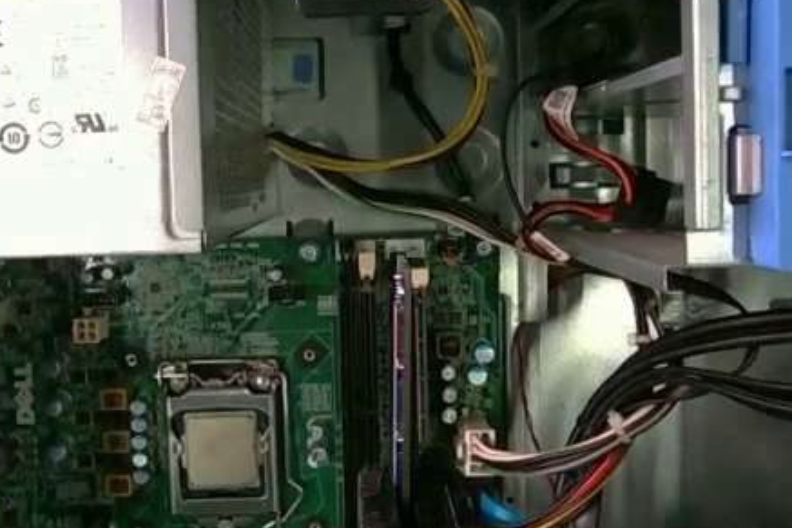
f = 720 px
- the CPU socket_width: 4.6 centimetres
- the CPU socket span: 6.5 centimetres
